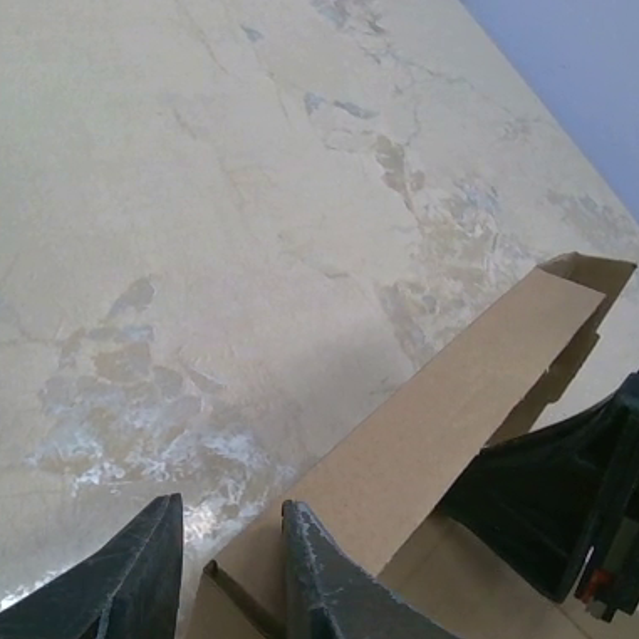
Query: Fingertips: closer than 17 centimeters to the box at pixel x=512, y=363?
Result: Yes
